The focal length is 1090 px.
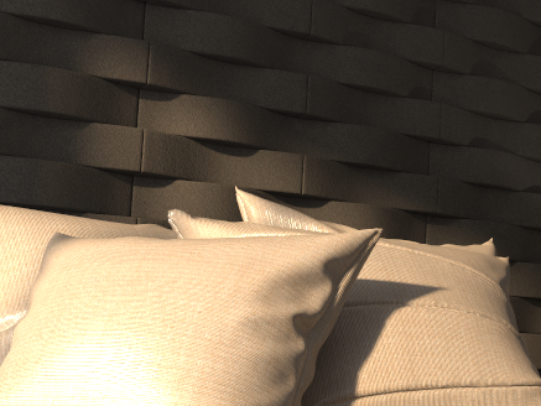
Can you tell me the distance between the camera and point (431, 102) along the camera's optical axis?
2872mm

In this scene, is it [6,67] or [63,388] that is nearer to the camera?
[63,388]

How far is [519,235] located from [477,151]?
270 millimetres

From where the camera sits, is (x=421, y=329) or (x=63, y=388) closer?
(x=63, y=388)

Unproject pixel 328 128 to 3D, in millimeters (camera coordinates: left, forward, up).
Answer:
(-148, 2752, 187)

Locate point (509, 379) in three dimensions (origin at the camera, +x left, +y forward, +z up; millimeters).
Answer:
(-355, 1593, -264)

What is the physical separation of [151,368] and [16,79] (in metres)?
1.22

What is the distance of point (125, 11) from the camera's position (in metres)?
2.56

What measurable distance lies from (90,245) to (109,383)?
0.96 feet

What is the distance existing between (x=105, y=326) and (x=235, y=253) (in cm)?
19

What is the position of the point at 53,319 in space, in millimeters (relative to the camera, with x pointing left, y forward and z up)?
(272, 1456, -151)

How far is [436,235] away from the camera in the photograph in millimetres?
2883

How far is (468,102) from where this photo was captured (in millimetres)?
2946

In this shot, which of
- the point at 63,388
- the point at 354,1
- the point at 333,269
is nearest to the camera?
the point at 63,388

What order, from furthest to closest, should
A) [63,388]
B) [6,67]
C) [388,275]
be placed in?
[6,67], [388,275], [63,388]

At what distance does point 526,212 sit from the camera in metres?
3.00

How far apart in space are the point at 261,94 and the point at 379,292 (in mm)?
1122

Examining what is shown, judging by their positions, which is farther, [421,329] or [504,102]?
[504,102]

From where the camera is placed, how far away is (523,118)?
3.03m

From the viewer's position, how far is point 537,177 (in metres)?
3.06

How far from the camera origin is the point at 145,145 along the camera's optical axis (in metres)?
2.51

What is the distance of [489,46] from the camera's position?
3.02 m

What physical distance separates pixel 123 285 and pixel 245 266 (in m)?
0.16
